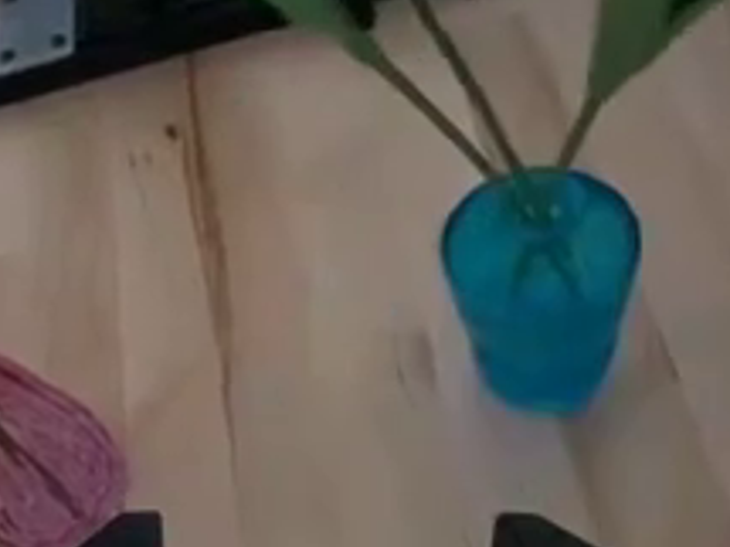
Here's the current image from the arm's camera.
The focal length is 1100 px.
**Question:** What distance is the surface at (466, 110) from the camera at? Answer in a sentence.
**Answer:** Seen from the camera, the surface at (466, 110) lies at a depth of 56.1 cm.

**Question:** Tell me how far into the scene the surface at (293, 39) sits, measured from the camera. Tell me briefly.
**Answer:** The surface at (293, 39) sits 61.8 cm from the camera.

**Question:** When you look at this picture and think about how far things are from the camera, which would you say is nearer, the surface at (144, 59) or the surface at (623, 348)? Answer in a sentence.
**Answer:** Of the surface at (144, 59) and the surface at (623, 348), the one in front from the camera's view is the surface at (623, 348).

